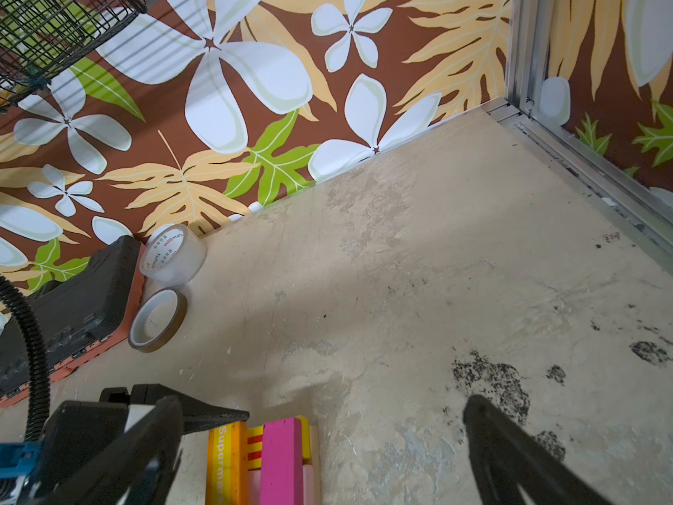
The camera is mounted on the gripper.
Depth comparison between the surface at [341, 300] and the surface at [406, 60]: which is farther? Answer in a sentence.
The surface at [406, 60] is more distant.

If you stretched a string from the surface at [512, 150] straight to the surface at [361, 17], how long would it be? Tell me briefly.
Roughly 0.242 m.

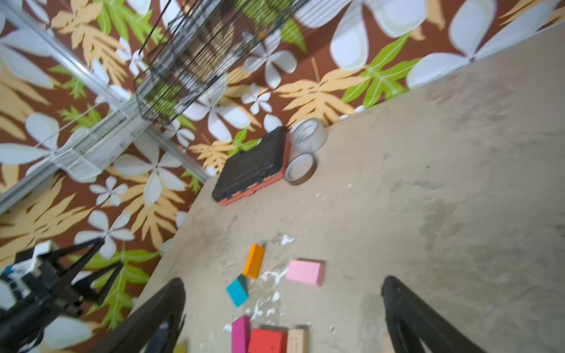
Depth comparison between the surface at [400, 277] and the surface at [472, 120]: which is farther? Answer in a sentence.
The surface at [472, 120] is more distant.

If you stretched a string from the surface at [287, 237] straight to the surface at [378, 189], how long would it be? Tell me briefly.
Roughly 0.195 m.

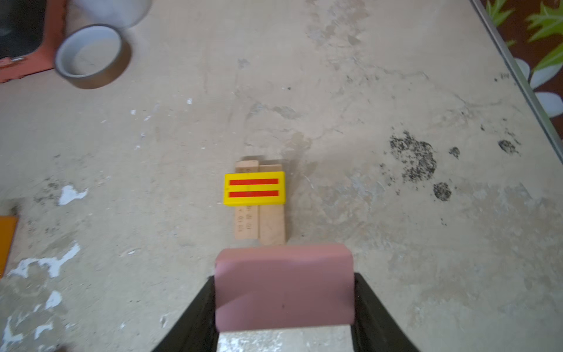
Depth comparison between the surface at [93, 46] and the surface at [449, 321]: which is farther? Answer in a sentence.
The surface at [93, 46] is more distant.

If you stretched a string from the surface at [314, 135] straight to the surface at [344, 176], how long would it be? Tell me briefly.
Roughly 0.057 m.

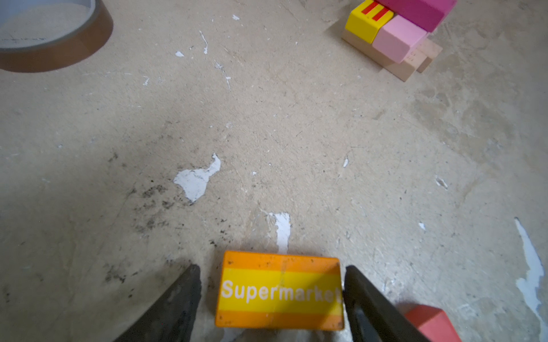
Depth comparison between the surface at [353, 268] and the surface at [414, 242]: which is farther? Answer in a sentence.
The surface at [414, 242] is more distant.

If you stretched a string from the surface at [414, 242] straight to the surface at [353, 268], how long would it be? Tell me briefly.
Roughly 0.057 m.

